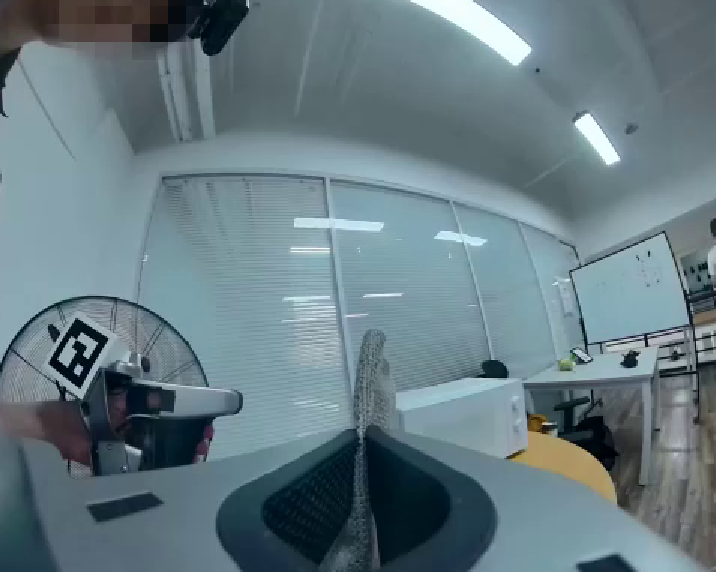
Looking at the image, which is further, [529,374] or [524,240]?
[524,240]

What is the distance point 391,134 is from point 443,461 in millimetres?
2433

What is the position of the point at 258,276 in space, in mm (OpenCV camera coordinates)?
(-519, -55, 1146)

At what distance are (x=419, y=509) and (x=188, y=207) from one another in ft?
5.172

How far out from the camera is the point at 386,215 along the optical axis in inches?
62.67

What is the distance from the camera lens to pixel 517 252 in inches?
81.47

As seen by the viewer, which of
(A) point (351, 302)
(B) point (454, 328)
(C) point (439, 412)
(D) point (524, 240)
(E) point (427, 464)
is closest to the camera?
(E) point (427, 464)

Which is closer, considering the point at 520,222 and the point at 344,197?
the point at 344,197

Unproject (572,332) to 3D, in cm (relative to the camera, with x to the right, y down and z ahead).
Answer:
(257.8, 47.3, 206.5)

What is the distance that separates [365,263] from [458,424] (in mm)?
1034

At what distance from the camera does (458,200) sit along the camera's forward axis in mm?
1946

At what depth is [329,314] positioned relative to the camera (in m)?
1.202

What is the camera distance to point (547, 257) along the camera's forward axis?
2.340 meters

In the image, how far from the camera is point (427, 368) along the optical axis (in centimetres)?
127.6

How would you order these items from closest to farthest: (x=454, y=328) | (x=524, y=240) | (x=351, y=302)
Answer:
(x=351, y=302)
(x=454, y=328)
(x=524, y=240)

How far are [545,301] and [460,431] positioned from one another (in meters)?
2.299

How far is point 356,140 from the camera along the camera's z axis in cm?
177.1

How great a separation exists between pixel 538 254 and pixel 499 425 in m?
2.536

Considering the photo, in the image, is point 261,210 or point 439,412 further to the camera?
point 261,210

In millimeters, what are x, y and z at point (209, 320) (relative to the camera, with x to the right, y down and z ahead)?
(-725, 151, 985)

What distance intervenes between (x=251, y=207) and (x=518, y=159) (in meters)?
3.399

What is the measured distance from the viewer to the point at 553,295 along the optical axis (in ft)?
6.964

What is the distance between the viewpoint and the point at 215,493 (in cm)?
4.1
